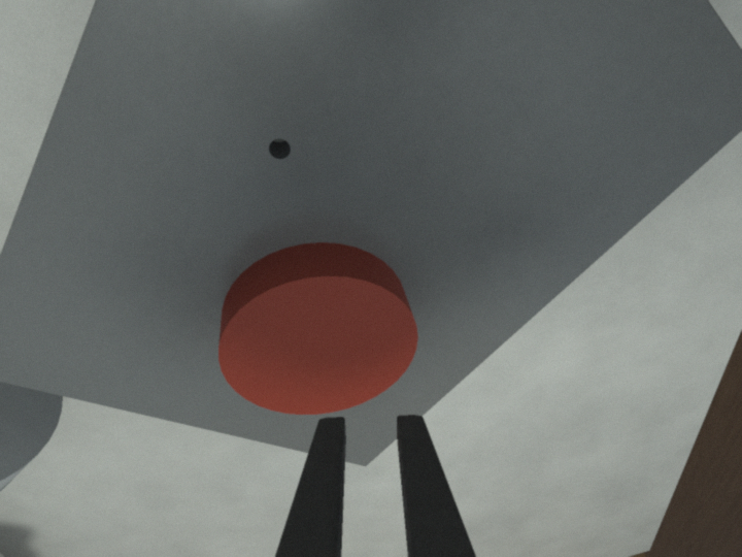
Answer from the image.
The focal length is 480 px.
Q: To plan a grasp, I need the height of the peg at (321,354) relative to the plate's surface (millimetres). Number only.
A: 14
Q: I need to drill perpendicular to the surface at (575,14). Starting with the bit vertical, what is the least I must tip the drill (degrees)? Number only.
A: 0
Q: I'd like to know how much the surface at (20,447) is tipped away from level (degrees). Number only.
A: 90
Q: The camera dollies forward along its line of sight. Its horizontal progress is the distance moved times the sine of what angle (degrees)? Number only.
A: 40
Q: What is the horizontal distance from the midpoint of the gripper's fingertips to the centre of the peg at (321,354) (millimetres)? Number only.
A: 11
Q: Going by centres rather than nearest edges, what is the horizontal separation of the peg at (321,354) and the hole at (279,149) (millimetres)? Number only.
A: 52
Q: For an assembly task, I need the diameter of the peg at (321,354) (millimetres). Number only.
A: 52
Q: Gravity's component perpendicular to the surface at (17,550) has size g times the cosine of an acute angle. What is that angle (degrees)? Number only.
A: 0
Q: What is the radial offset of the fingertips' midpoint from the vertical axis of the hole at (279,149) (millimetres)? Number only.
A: 45
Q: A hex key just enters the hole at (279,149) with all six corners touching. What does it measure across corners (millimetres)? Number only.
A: 5
